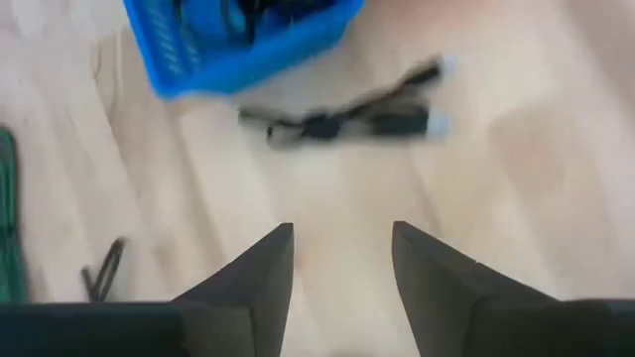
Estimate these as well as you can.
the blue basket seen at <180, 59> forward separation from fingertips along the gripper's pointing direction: 10.3 cm
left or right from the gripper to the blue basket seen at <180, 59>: left
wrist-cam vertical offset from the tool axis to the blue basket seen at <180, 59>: 5.7 cm up
